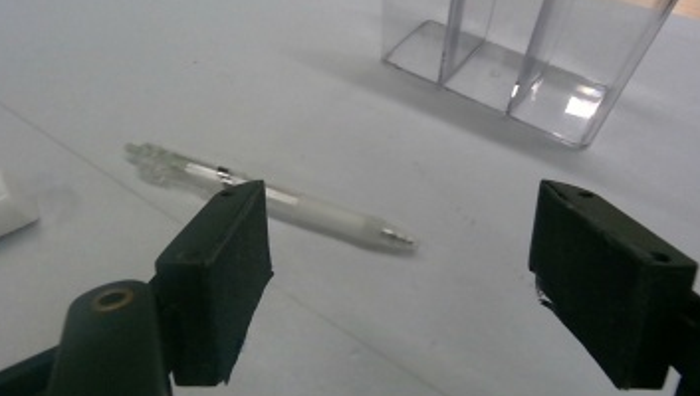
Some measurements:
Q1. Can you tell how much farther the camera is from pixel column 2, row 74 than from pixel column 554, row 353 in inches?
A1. 4.3 in.

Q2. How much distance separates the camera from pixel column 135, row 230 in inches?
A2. 7.6 in.

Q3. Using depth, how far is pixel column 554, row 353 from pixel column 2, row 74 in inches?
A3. 13.1 in.

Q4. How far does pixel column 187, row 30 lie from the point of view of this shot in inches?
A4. 11.3 in.

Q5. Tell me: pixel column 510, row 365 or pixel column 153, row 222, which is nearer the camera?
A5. Pixel column 510, row 365.

